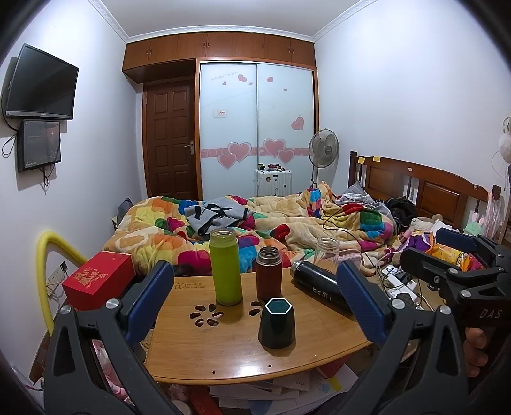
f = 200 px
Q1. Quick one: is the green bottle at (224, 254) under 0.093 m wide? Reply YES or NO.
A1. YES

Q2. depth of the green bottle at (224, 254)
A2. 0.385 m

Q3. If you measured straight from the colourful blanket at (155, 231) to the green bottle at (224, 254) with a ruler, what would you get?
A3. 0.579 m

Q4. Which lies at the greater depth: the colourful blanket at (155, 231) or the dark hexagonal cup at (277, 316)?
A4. The colourful blanket

